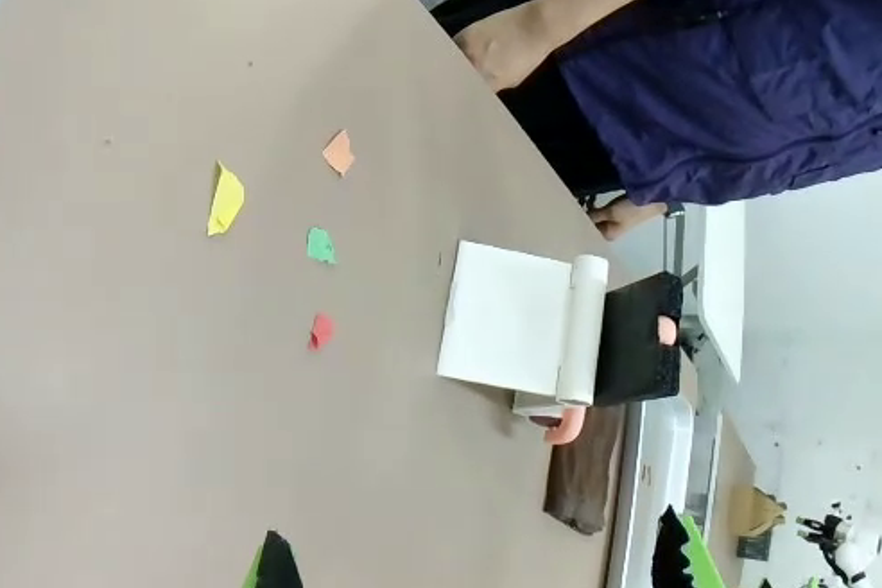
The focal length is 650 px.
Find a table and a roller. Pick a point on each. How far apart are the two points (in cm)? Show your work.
Table: at (77, 452), depth ≈ 23.7 cm
Roller: at (585, 330), depth ≈ 44.7 cm
Difference in the image plane ≈ 25.7 cm
Depth difference = 44.7 − 23.7 = 21.0 cm
Total distance = √(difference in the image plane² + depth difference²) = √(25.7² + 21.0²) = 33.2 cm
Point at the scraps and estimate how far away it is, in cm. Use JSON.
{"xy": [228, 199], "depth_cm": 29.6}
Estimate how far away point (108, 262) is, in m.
0.245
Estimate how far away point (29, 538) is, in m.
0.217
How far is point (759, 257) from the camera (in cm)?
365.6
